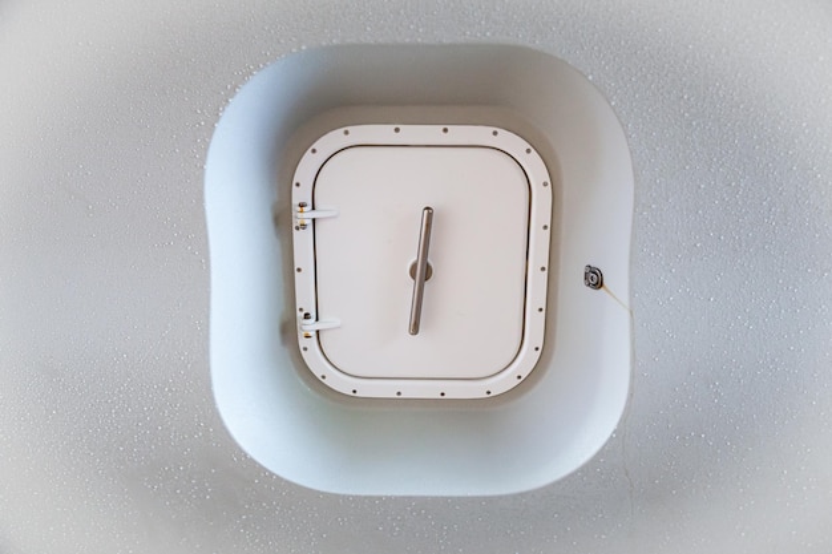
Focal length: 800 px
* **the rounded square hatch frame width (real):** 0.57 m
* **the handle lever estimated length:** 0.28 m
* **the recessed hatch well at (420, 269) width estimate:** 0.93 m
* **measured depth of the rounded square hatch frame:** 1.75 m
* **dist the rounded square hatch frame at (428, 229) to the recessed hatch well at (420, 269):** 0.09 m
